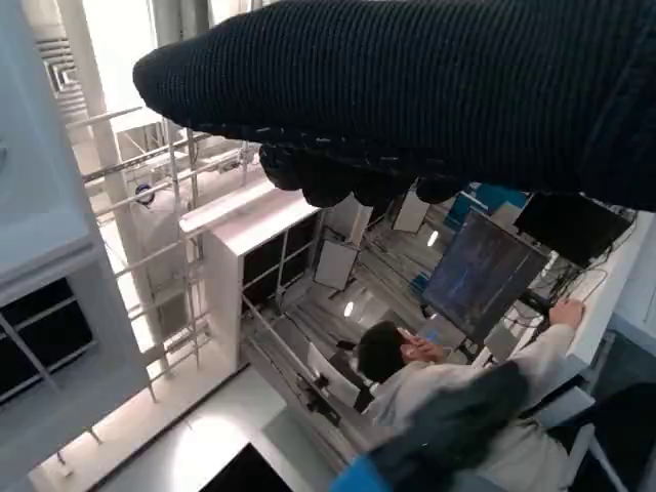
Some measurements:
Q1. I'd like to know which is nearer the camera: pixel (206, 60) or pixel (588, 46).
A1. pixel (588, 46)

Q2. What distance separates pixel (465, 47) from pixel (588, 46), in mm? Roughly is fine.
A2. 16 mm

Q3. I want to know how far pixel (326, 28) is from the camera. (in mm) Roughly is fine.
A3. 67 mm

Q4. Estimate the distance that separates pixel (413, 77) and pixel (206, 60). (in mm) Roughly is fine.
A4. 40 mm

